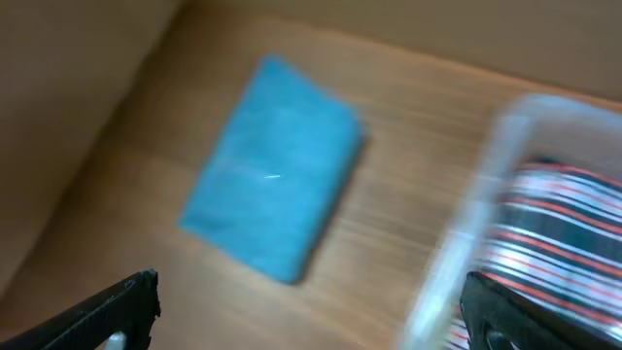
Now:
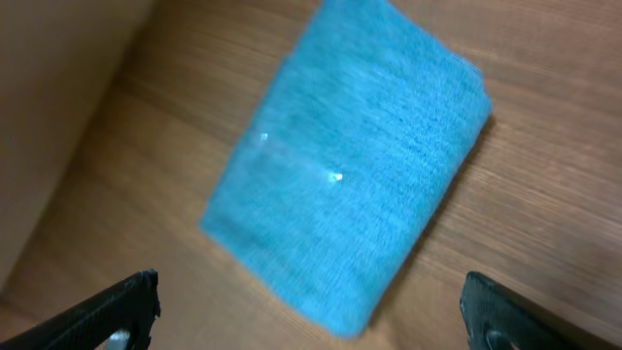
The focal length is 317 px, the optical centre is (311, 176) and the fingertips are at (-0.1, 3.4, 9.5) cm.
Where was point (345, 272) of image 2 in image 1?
[284, 237]
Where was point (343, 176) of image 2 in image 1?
[278, 176]
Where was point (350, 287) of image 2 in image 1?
[288, 247]
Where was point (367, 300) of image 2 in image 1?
[301, 254]
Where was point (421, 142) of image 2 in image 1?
[323, 151]
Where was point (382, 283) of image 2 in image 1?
[308, 241]
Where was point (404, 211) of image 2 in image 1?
[318, 194]
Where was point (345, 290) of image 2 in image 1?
[285, 249]
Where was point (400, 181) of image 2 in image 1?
[315, 175]
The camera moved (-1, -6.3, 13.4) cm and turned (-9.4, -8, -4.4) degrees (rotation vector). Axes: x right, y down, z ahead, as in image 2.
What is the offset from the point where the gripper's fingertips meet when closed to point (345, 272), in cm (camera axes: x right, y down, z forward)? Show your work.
Match in image 1: (284, 237)
Lens distortion: small
With the camera's turn undone = (284, 237) rotated by (9.4, 8, 4.4) degrees = (326, 184)
Parallax in y = 184 - 272 = -88 px
Pixels from centre = 184 - 176 = 8 px
Depth = (focal length * move down - pixels from centre * move ahead) / parallax = (317 * (-6.3) - 8 * 13.4) / (-88) = (-1997.1 - 107.2) / (-88) = -2104.3 / (-88) = 23.9 cm
Right of the camera = (x - centre x) * depth / focal length = (345 - 311) * 23.9 / 317 = 2.6 cm
Down from the camera = (y - centre y) * depth / focal length = (272 - 176) * 23.9 / 317 = 7.2 cm
From the fingertips = (right, down, depth) - fingertips = (2.6, 7.2, 23.9) - (-0.1, 3.4, 9.5) = (2.7, 3.8, 14.4) cm
Between the fingers? no
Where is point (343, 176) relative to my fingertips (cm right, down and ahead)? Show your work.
Match in image 1: (278, 176)
Lens distortion: small
With the camera's turn undone = (278, 176) rotated by (9.4, 8, 4.4) degrees = (324, 123)
Parallax in y = 123 - 176 = -53 px
Pixels from centre = 123 - 176 = -53 px
Depth = (focal length * move down - pixels from centre * move ahead) / parallax = (317 * (-6.3) - (-53) * 13.4) / (-53) = (-1997.1 - (-710.2)) / (-53) = -1286.9 / (-53) = 24.3 cm
Right of the camera = (x - centre x) * depth / focal length = (343 - 311) * 24.3 / 317 = 2.5 cm
Down from the camera = (y - centre y) * depth / focal length = (176 - 176) * 24.3 / 317 = 0.0 cm
From the fingertips = (right, down, depth) - fingertips = (2.5, 0.0, 24.3) - (-0.1, 3.4, 9.5) = (2.6, -3.4, 14.8) cm
Between the fingers? no
